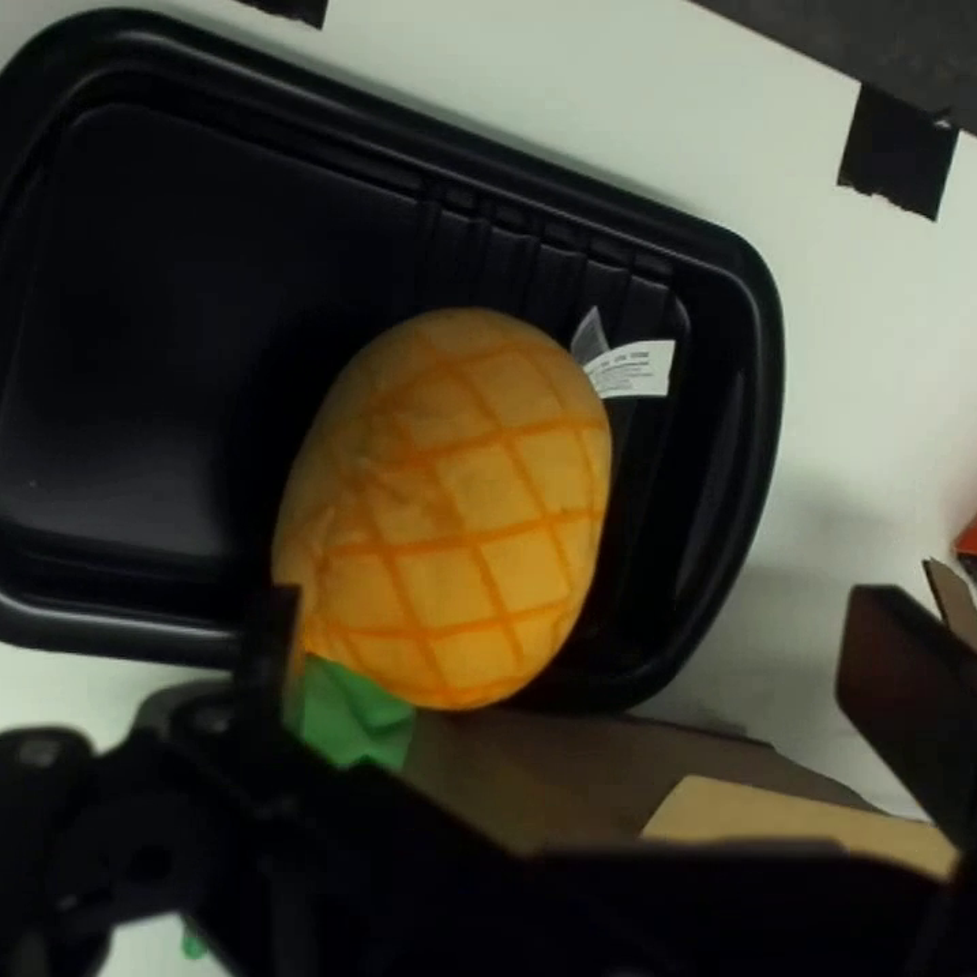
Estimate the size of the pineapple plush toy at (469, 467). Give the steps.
Real size ~ 9.2 cm
Opposite edges: (369, 678), (535, 329)
Size in the image = sqrt((535 - 369)**2 + (678 - 329)**2) = 386 px
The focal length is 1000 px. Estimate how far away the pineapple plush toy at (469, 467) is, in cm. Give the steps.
Depth = focal length * real size / size in the image = 1000 * 9.2 / 386 = 23.8 cm
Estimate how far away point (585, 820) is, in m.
0.235
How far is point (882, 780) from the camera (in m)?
0.401
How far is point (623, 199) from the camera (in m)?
0.283
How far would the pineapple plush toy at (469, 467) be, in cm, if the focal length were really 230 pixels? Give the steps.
Depth = focal length * real size / size in the image = 230 * 9.2 / 386 = 5.5 cm
